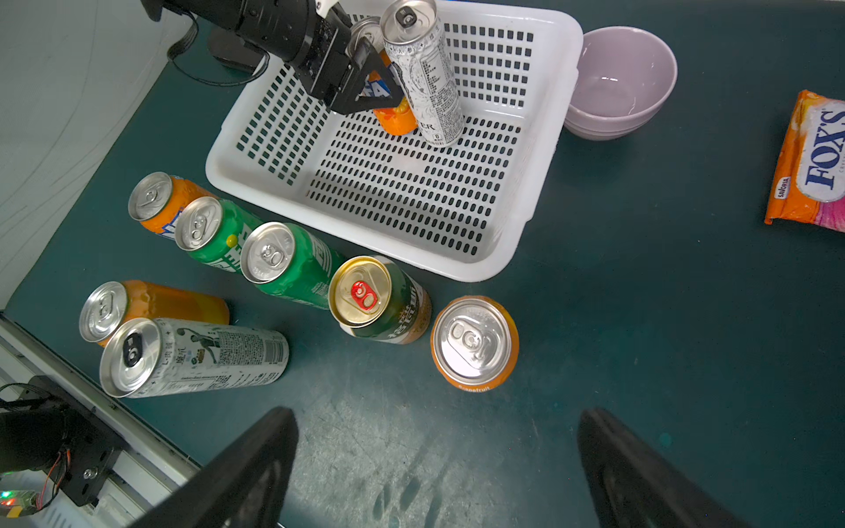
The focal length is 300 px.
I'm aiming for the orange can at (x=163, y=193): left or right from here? left
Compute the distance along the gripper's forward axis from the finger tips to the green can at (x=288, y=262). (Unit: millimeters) Roughly 168 millimeters.
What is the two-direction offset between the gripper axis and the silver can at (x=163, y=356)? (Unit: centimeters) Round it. Move the gripper 21 centimeters to the left and 8 centimeters down.
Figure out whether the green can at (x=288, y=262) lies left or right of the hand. It's left for the green can at (x=288, y=262).
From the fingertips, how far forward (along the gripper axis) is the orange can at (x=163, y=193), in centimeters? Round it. I'd say 25 centimeters.
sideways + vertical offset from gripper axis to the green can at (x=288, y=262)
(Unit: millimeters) The alignment correction needed for the green can at (x=288, y=262) in the end effector's frame is 126 millimeters to the left and 32 millimeters down.
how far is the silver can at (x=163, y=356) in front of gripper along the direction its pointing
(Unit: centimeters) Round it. About 11 centimeters.
